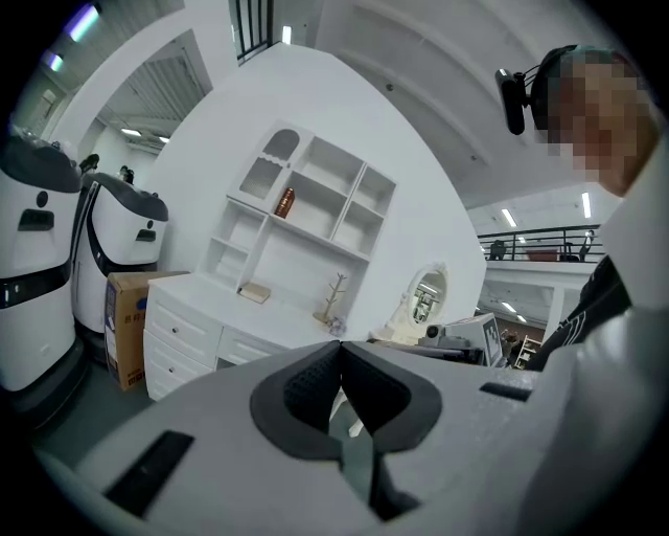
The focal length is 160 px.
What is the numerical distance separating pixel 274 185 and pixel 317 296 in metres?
0.798

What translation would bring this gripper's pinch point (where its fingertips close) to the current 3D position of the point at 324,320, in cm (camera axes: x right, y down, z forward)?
(-7.9, 30.4, 90.9)

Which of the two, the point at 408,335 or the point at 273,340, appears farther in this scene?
the point at 408,335

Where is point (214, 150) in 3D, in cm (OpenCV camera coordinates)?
(-98.0, -95.6, 92.0)

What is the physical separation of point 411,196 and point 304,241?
105.3 cm

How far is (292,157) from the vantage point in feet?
2.734

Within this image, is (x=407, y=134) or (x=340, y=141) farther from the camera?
(x=407, y=134)

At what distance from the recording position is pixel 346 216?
1184mm

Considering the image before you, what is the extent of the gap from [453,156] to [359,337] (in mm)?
4976

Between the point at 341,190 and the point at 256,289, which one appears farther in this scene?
the point at 341,190

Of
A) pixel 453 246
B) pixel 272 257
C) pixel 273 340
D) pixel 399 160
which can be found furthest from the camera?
pixel 453 246

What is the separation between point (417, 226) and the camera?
1332mm

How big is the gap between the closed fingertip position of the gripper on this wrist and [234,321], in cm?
61.3

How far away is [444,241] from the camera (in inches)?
56.64

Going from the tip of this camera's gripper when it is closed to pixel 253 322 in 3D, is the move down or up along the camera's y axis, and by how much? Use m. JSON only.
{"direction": "down", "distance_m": 0.185}

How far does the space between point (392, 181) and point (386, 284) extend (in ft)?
2.618

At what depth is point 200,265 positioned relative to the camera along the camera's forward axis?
0.753 meters

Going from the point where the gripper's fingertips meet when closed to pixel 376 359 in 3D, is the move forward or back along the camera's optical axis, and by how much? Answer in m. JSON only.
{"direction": "back", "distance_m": 0.032}

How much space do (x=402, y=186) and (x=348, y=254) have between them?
2.808 ft

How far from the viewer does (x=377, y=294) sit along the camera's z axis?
1.257m

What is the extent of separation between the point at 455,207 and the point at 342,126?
1471 millimetres

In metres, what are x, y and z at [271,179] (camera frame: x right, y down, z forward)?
(-0.378, -0.520, 0.826)

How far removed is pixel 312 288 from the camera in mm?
1146

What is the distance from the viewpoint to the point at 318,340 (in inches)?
28.59

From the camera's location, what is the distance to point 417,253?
134.3cm

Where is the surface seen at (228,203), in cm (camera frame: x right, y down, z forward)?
(-62.9, -37.6, 79.0)

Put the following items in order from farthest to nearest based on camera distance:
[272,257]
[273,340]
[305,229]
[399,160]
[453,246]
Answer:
[453,246] > [399,160] > [272,257] > [305,229] > [273,340]
